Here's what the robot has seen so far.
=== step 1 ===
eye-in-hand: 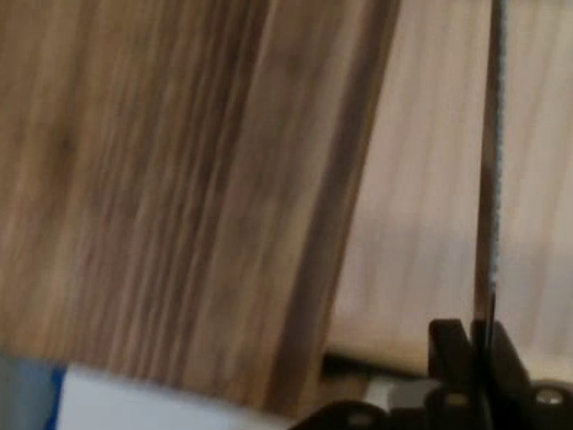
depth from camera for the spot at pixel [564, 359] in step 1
40.6 cm
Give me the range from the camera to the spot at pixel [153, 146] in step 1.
35.8 cm
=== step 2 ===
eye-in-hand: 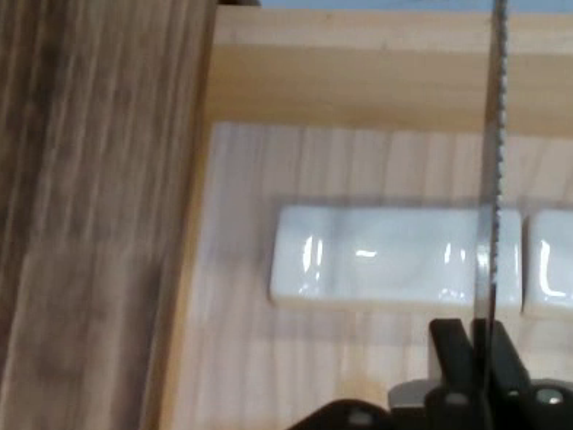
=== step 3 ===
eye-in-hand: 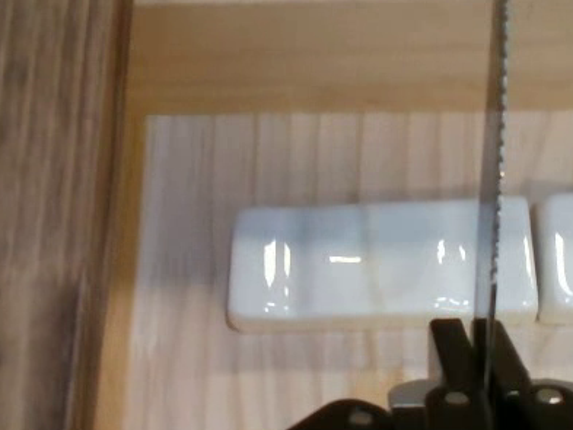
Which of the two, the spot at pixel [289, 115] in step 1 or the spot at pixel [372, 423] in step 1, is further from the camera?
The spot at pixel [289, 115] in step 1
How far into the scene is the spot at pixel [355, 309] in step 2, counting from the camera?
38.0 cm
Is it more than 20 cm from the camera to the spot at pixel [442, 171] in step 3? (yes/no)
Yes
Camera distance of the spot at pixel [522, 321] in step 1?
42.0 cm
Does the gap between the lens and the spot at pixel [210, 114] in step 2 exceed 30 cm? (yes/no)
Yes
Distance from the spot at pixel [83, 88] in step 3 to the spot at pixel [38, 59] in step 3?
1.6 cm
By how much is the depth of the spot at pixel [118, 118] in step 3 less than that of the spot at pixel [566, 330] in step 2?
12.7 cm
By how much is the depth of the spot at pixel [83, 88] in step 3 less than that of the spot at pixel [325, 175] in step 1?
10.4 cm
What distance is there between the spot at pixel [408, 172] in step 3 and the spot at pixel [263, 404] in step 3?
10.1 cm
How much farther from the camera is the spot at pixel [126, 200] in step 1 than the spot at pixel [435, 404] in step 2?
22.1 cm
